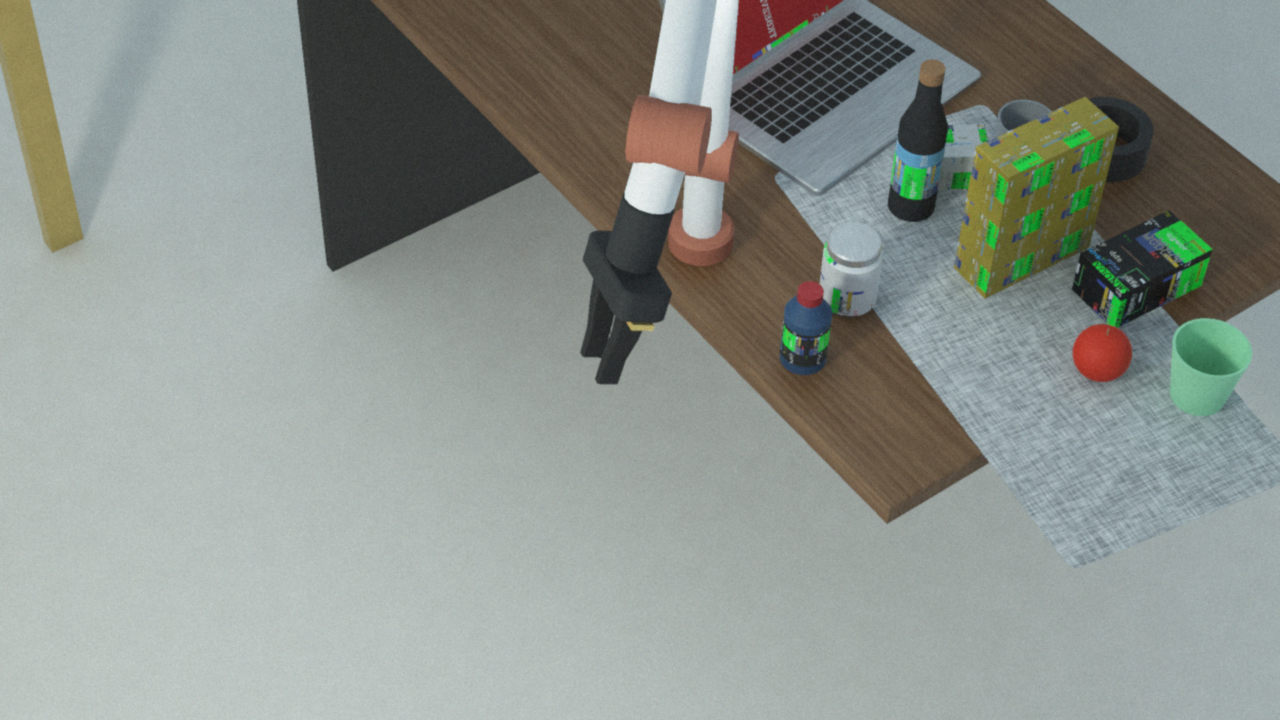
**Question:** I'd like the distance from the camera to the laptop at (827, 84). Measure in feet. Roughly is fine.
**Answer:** Maybe 10 ft.

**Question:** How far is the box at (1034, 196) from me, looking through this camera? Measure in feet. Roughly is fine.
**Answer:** It's 9 ft away.

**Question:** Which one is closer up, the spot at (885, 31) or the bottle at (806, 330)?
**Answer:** the bottle at (806, 330)

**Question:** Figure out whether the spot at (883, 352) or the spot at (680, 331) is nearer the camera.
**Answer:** Going with the spot at (883, 352).

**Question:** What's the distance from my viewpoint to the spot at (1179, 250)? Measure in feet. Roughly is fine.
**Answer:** 9 ft from the camera.

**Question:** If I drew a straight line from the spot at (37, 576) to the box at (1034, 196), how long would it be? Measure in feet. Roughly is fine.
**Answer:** That's roughly 5 ft.

